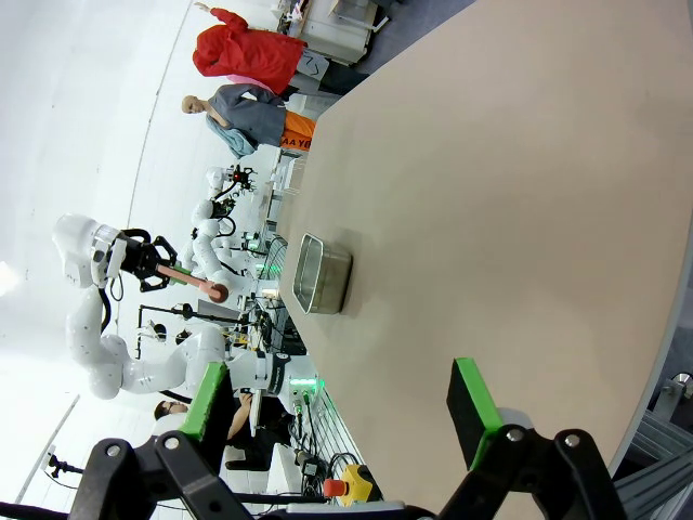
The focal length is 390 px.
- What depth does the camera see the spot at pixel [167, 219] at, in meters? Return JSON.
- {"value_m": 4.14}
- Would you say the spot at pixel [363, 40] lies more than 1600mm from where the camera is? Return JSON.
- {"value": true}
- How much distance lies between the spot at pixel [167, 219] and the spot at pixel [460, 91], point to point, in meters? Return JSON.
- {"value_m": 4.34}
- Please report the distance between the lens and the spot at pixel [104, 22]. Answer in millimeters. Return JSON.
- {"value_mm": 3314}
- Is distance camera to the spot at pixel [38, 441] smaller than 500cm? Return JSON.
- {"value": true}
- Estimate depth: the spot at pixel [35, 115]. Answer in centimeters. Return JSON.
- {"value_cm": 328}
